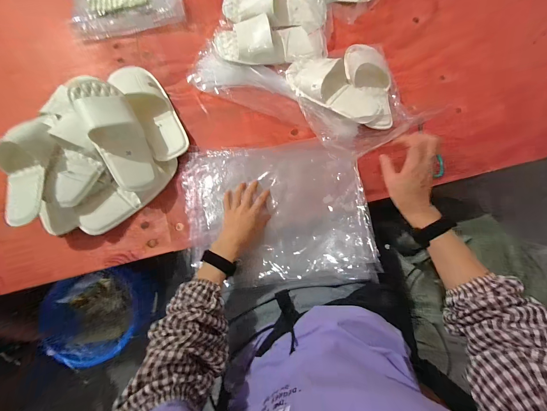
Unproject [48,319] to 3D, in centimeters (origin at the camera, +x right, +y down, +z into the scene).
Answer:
(-66.4, 33.5, 68.3)

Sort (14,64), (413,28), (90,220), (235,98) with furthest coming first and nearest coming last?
(14,64)
(413,28)
(235,98)
(90,220)

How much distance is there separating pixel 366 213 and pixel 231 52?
496mm

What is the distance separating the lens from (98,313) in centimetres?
74.1

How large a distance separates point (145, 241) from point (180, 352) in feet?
0.91

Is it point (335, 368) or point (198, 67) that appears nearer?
point (335, 368)

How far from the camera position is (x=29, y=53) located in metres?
0.74

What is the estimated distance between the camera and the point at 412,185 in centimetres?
39.0

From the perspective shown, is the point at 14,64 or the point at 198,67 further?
the point at 14,64

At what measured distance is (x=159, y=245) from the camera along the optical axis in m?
0.50

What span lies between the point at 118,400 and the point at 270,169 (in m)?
0.45

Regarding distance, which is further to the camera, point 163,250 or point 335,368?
point 163,250

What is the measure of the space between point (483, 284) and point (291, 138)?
1.449 feet

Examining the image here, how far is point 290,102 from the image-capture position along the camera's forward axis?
567 millimetres

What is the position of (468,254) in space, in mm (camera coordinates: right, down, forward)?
(304, 76, 360)

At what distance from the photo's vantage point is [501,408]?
0.796ft

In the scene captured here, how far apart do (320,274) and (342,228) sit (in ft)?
0.37

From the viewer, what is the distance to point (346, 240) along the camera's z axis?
493mm

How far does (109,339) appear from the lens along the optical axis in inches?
28.69

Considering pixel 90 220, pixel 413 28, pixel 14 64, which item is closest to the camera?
pixel 90 220

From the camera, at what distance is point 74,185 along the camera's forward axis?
1.519 ft

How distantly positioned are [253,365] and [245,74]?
607mm

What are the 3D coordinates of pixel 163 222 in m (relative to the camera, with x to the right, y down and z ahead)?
(-0.245, 0.037, 0.516)
